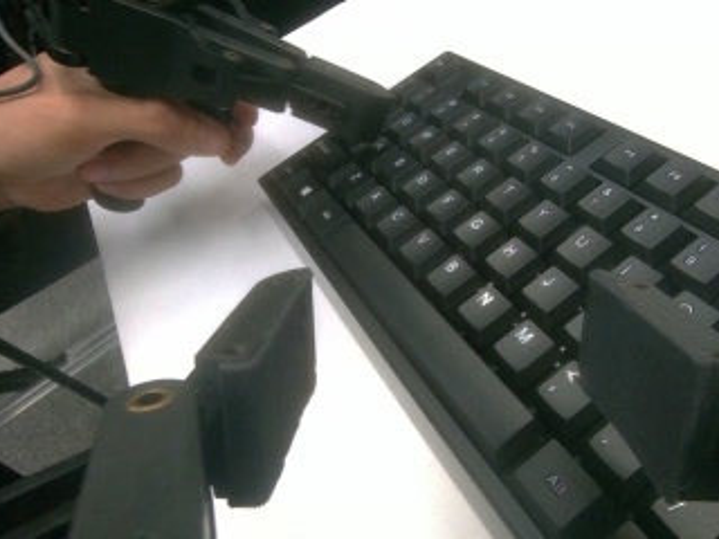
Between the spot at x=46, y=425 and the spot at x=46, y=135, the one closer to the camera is the spot at x=46, y=135.
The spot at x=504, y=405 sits 13.3cm from the camera.
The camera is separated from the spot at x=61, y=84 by 20.8cm.
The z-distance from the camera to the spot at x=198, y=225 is 27.7cm.
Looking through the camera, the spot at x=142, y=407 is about 6.7cm away.
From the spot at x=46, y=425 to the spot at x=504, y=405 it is 135.0cm.
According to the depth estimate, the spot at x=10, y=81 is 21.5cm from the camera.
